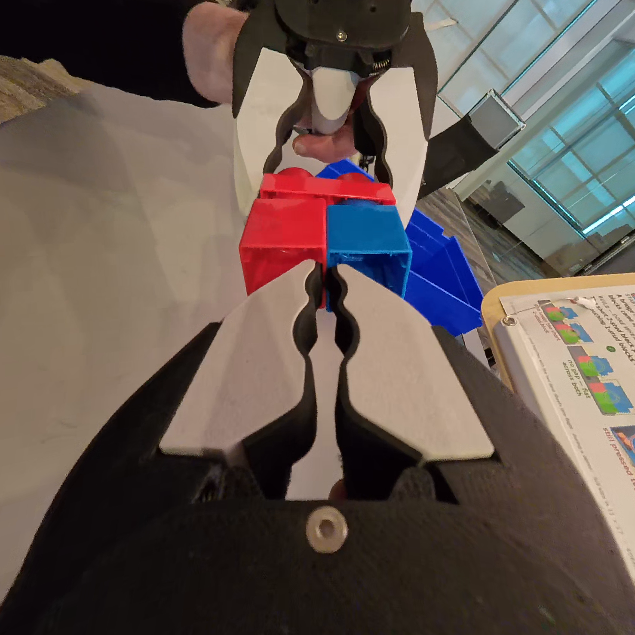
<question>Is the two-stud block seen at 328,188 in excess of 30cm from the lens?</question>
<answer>No</answer>
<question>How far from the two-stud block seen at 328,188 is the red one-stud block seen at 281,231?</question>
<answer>4.0cm</answer>
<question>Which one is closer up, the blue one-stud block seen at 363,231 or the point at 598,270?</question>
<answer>The blue one-stud block seen at 363,231</answer>
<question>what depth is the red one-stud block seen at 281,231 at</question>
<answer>12.9cm</answer>
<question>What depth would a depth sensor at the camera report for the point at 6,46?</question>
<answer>27.1cm</answer>
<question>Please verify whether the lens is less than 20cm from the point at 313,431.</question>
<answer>Yes</answer>
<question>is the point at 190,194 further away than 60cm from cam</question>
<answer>No</answer>
